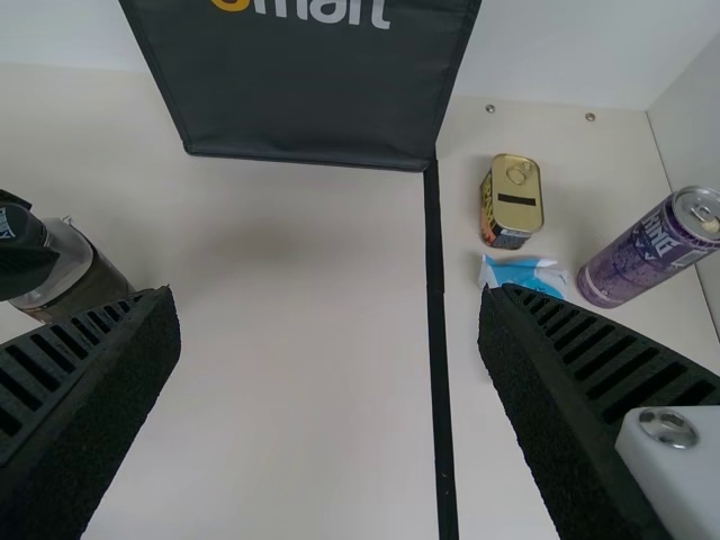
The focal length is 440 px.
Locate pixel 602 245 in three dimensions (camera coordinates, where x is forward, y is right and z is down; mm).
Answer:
(513, 282, -28)

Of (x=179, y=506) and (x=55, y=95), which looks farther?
(x=55, y=95)

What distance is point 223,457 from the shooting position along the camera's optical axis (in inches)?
15.33

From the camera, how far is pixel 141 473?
379 millimetres

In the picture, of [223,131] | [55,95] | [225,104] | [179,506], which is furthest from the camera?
[55,95]

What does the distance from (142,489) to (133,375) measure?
359 millimetres

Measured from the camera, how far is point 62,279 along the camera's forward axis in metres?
0.311

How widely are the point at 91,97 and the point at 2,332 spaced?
30.7 cm

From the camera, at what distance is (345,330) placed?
44.7 cm

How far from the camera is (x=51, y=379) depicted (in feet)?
0.252

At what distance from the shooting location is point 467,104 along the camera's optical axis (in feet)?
1.946

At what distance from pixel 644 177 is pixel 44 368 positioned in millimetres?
655

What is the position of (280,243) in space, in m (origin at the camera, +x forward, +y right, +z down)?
(0.484, -0.088, -0.029)

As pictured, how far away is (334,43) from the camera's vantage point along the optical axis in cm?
38.7

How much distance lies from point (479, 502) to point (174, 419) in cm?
28.4

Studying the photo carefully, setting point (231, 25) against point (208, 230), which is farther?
point (208, 230)

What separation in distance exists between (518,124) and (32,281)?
55.7 cm

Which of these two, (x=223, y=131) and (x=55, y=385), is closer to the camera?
(x=55, y=385)

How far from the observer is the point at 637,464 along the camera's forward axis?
5.9 centimetres

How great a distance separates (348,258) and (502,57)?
325 millimetres

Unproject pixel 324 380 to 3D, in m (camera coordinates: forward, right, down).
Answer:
(0.424, -0.035, 0.106)

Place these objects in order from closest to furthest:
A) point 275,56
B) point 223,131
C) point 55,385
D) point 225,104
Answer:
point 55,385 < point 275,56 < point 225,104 < point 223,131

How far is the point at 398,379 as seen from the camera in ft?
1.410
